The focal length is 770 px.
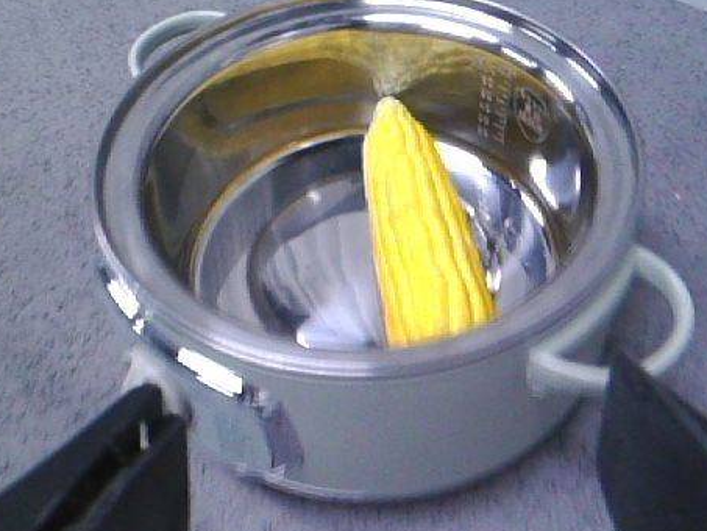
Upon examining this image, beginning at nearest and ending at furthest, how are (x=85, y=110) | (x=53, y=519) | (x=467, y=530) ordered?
(x=53, y=519)
(x=467, y=530)
(x=85, y=110)

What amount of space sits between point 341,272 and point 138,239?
0.135m

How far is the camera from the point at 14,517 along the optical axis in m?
0.081

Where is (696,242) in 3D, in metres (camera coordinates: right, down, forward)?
(0.207, -0.014, 0.461)

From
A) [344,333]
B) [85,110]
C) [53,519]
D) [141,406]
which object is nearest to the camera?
[53,519]

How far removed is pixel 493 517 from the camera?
37.0cm

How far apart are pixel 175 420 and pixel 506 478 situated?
0.970ft

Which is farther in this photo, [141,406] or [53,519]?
[141,406]

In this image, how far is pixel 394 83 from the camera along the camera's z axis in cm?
42.5

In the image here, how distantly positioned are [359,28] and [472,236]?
132 mm

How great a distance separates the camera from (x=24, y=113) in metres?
0.559

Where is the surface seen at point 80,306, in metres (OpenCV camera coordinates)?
(-0.158, 0.024, 0.454)

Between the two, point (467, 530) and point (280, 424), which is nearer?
point (280, 424)

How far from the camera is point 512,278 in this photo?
389 mm

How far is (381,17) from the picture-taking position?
402 millimetres

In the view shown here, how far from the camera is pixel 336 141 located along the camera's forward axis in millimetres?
443

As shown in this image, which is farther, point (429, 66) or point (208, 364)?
point (429, 66)

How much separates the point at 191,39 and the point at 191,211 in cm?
8.5

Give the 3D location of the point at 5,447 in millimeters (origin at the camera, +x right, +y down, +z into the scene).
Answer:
(-177, 92, 405)

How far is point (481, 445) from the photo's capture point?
32.4 centimetres

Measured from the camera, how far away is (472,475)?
345 millimetres

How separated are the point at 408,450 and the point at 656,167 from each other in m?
0.294

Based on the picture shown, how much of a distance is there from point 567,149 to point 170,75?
0.639ft
